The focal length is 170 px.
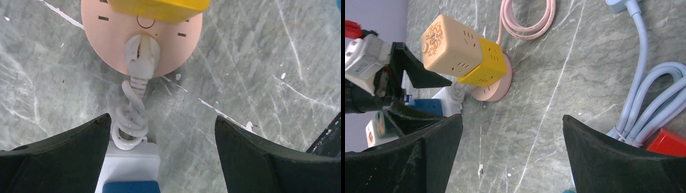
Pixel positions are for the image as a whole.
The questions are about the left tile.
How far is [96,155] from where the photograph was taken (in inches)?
4.70

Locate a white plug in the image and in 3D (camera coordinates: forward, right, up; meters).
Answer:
[141,56], at (0.131, -0.022, 0.031)

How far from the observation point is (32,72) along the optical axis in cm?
16.4

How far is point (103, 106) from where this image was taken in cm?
18.8

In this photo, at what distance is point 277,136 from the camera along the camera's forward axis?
258 millimetres

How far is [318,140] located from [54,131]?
378mm

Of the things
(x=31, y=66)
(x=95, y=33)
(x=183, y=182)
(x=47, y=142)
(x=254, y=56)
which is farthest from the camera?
(x=183, y=182)

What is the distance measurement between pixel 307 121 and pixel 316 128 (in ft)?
0.09

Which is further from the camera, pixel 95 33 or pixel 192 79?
pixel 192 79

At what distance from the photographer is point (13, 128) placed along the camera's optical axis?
6.90 inches

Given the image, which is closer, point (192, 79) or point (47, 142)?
point (47, 142)

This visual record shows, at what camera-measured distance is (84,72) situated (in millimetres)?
174

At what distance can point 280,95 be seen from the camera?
235 mm

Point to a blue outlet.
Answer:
[129, 187]

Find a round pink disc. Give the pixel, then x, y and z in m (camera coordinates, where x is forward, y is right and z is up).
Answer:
[104,44], at (0.143, -0.054, 0.044)

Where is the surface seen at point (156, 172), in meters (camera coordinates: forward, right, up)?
(0.192, -0.015, -0.083)

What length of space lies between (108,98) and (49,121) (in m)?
0.07

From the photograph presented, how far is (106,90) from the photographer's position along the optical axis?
0.603 feet

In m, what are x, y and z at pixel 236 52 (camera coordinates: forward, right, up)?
(0.202, 0.077, 0.053)

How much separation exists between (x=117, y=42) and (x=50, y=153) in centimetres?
9.9
